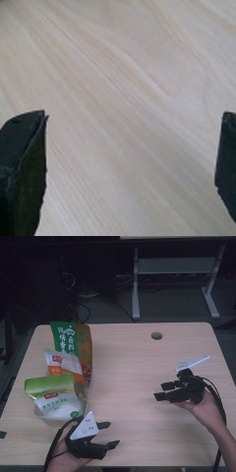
How much distance separates the camera from the surface at (55, 114)? Round it. Use a full sentence.
Answer: The surface at (55, 114) has a depth from the camera of 23 centimeters.
Depth of the surface at (22, 15) minus depth of the surface at (180, 40)? Round it. Use a full sentence.
Answer: With the surface at (180, 40) set to zero depth, the surface at (22, 15) sits at 5 centimeters.
I want the depth gap: how far behind the surface at (91, 221) is the surface at (84, 37)? Round it. Use a full sentence.
Answer: The depth of the surface at (84, 37) exceeds that of the surface at (91, 221) by 6 centimeters.
How far does the camera sit from the surface at (63, 184)? Round it. Use a full sentence.
Answer: The range from the camera to the surface at (63, 184) is 20 centimeters.
Let me know the depth of the surface at (116, 151). Round it. Use a full sentence.
Answer: Judging by eye, the surface at (116, 151) is 20 centimeters from the camera.
Estimate how far the surface at (180, 40) lies from the surface at (55, 114) in the physical scene. Round it. Use a full sentence.
Answer: The actual distance between the surface at (55, 114) and the surface at (180, 40) is close to 9 centimeters.
